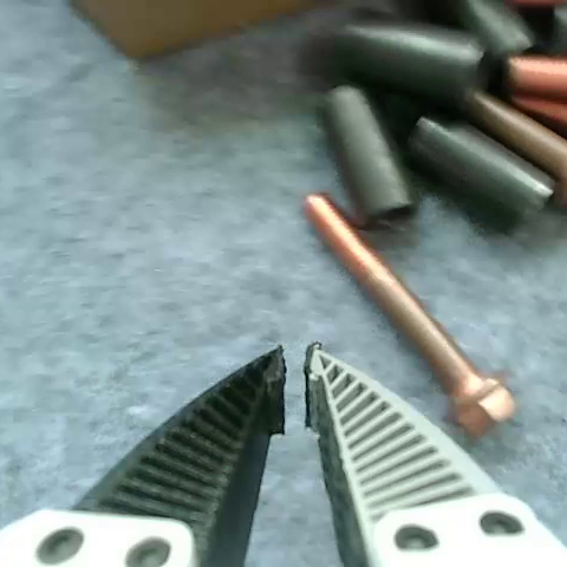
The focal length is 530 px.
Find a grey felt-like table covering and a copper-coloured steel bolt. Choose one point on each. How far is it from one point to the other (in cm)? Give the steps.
Grey felt-like table covering: pixel (130, 251), depth ≈ 16.2 cm
Copper-coloured steel bolt: pixel (482, 402), depth ≈ 12.4 cm
Offset across the image ≈ 10.2 cm
Depth offset = 16.2 - 12.4 = 3.8 cm
Total distance = sqrt(offset across the image^2 + depth offset^2) = sqrt(10.2^2 + 3.8^2) = 10.9 cm
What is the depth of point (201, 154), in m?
0.16
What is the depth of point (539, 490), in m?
0.13
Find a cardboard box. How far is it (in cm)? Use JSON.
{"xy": [145, 28], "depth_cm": 15.5}
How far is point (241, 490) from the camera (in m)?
0.10
